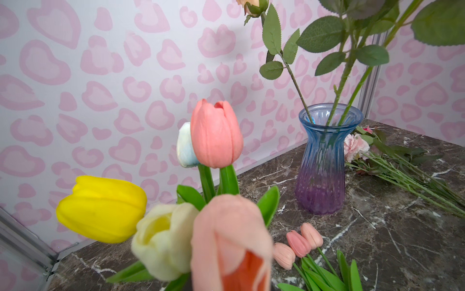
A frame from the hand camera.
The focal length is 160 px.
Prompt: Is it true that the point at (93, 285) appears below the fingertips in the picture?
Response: Yep.

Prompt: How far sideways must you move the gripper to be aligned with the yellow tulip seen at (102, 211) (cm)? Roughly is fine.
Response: Something like 7 centimeters to the left.

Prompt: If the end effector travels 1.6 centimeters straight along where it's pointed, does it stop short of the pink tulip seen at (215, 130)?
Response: Yep.

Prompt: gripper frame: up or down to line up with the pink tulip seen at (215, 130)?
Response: It's up.

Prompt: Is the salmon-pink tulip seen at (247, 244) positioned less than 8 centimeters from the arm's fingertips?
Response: Yep.

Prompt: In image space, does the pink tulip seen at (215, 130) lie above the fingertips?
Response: Yep.

